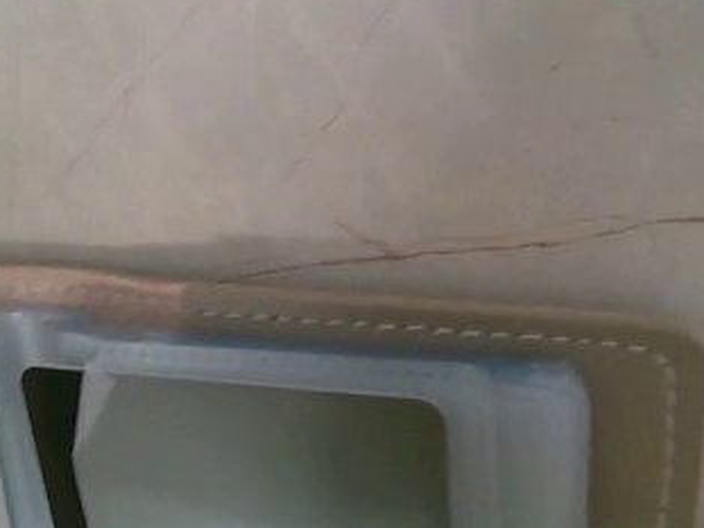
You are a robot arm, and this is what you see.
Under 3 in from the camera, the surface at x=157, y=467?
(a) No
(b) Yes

(a) No

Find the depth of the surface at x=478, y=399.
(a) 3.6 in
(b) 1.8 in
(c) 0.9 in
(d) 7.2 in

(a) 3.6 in

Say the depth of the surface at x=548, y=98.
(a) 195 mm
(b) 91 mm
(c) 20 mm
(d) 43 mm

(b) 91 mm

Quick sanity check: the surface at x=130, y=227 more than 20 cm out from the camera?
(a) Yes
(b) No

(b) No

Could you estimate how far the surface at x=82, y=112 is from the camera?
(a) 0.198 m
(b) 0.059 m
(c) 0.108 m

(c) 0.108 m

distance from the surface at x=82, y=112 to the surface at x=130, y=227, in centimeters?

1.5 cm

